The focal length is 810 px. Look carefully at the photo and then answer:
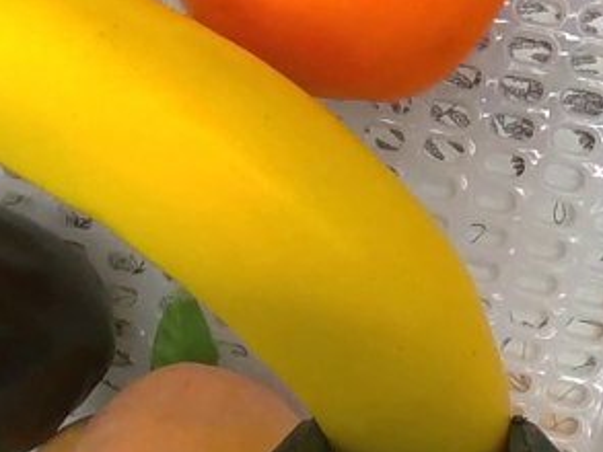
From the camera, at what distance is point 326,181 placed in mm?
118

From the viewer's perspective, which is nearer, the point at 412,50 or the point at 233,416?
the point at 412,50

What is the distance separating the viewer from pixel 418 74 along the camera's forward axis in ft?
0.52

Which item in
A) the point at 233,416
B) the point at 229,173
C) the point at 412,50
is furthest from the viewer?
the point at 233,416

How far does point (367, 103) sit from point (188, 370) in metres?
0.08

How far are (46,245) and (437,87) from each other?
102 mm

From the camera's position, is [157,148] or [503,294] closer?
[157,148]

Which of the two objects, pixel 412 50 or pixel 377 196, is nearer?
pixel 377 196

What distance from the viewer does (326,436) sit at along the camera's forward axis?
0.424ft

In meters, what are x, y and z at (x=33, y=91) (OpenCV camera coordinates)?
(-0.035, -0.018, 0.119)

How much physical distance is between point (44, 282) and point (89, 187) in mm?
79

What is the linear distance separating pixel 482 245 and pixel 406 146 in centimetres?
3.3

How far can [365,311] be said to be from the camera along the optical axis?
117 mm

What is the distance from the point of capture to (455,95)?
208 millimetres

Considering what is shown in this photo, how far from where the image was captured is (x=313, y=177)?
0.12 meters

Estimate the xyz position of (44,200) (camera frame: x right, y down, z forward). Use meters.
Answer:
(-0.069, -0.006, 0.237)

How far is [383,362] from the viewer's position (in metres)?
0.12

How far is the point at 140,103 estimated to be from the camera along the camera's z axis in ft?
0.38

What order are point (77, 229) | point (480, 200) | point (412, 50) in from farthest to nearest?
point (77, 229), point (480, 200), point (412, 50)

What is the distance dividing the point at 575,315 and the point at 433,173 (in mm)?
54

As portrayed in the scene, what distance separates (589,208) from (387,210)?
0.342 feet

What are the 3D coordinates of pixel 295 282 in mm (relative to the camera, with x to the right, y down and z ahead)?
(-1, 8, 117)

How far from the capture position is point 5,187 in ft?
0.79
